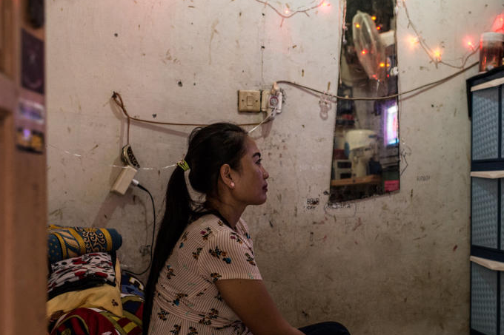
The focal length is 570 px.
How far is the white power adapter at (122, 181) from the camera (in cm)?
261.3
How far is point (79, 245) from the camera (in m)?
2.131
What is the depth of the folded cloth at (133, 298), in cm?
178.9
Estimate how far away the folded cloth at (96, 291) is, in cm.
163.5
